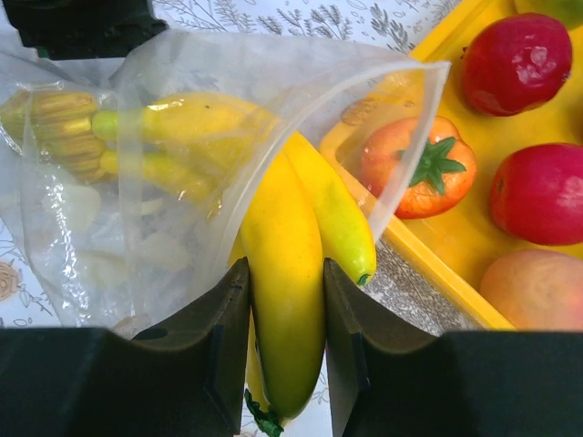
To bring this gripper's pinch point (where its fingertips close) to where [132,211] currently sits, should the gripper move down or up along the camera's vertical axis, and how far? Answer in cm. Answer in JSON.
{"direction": "up", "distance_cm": 2.6}

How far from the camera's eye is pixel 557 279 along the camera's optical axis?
229mm

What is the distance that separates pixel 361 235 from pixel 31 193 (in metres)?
0.22

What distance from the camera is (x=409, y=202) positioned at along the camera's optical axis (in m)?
0.24

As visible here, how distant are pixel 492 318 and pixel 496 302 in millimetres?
27

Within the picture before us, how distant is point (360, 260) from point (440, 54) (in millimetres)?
267

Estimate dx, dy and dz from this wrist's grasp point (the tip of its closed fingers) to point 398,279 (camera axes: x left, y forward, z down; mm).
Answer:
(-88, 140, 27)

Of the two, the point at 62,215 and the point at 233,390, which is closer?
the point at 233,390

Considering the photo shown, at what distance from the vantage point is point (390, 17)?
1.086ft

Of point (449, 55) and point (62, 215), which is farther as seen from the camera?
point (449, 55)

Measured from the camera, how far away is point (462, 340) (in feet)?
0.12

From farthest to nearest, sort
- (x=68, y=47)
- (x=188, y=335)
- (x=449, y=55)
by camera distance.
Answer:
(x=449, y=55) > (x=68, y=47) > (x=188, y=335)

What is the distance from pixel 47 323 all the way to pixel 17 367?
274 millimetres

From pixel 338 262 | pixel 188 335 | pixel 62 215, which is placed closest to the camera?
pixel 188 335

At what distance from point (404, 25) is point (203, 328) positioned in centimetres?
34.9

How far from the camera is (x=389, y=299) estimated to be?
0.939 feet

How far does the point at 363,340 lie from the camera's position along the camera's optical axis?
71 mm

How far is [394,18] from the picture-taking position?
0.33 m

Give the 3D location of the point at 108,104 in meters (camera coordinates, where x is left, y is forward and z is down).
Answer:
(0.092, 0.178, -0.059)

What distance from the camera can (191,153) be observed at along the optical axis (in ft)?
0.56

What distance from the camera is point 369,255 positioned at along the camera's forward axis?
14.5 centimetres

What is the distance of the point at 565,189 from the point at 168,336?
274mm

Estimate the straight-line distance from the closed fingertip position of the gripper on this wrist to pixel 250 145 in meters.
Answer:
0.05

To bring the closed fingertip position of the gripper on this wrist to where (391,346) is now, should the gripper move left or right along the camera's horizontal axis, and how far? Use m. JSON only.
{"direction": "right", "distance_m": 0.019}

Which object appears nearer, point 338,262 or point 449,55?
point 338,262

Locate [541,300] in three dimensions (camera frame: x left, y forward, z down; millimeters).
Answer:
(-162, 230, 51)

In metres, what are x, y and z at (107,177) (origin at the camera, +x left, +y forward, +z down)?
(0.103, 0.199, -0.025)
